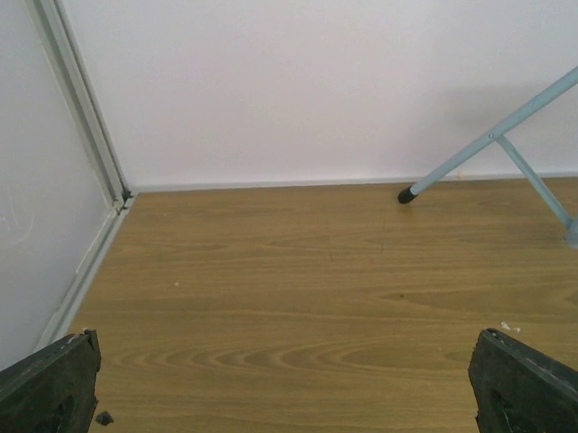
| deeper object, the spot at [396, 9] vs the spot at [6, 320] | the spot at [396, 9] |
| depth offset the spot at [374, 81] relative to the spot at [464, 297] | 108 millimetres |
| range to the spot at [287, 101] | 557 millimetres |
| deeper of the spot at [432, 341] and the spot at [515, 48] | the spot at [515, 48] |
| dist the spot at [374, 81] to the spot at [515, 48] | 181 millimetres |
